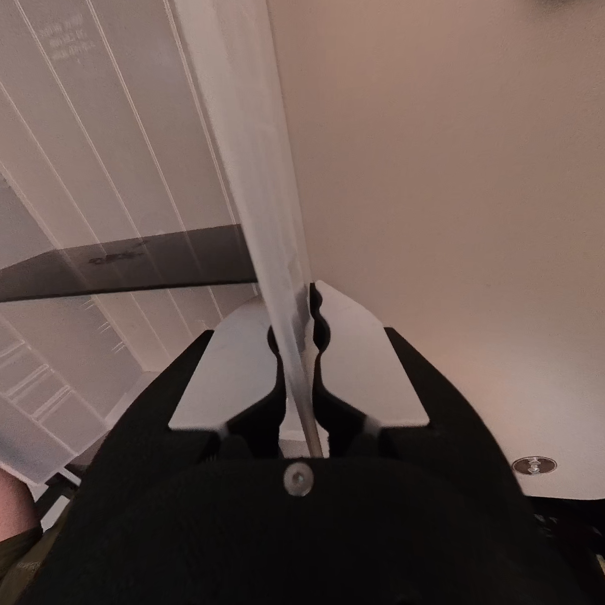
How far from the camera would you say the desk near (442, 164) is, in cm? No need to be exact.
12 centimetres
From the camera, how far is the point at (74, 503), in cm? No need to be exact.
5 centimetres
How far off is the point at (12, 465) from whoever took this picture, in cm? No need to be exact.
17 centimetres
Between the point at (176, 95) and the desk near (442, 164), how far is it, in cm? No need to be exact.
13 centimetres
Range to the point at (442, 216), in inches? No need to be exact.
5 inches
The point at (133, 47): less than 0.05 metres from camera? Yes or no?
no
